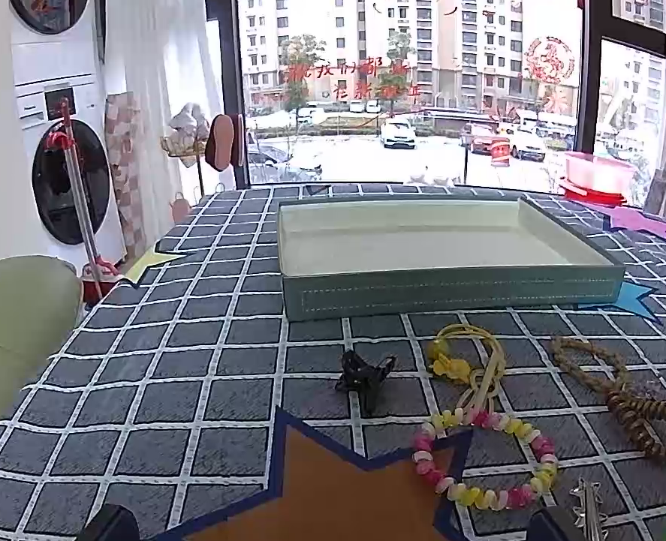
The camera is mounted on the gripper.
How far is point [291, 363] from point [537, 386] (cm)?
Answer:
17.2
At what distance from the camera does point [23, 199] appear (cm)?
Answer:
98.0
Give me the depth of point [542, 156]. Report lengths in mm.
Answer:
2182
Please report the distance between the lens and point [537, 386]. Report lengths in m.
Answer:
0.287
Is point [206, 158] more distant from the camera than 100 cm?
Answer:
Yes
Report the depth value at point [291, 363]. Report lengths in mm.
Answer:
318
